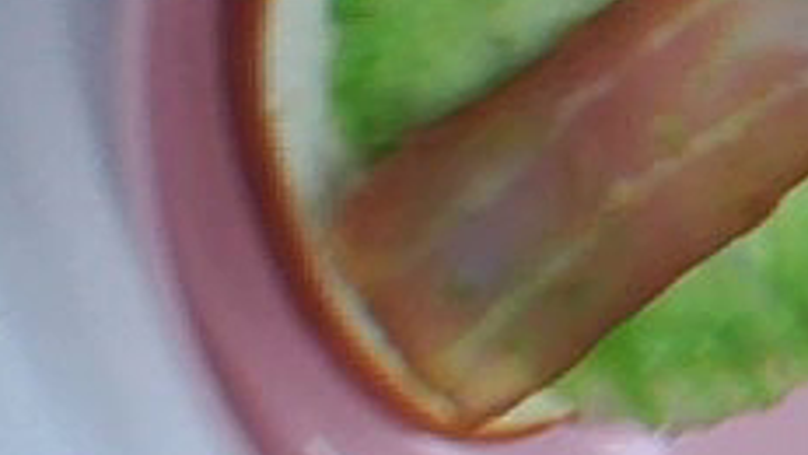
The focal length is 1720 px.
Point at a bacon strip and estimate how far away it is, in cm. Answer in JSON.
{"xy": [522, 222], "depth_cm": 26.8}
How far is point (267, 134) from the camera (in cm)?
26.2
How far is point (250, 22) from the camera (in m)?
0.266
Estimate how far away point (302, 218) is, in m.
0.261
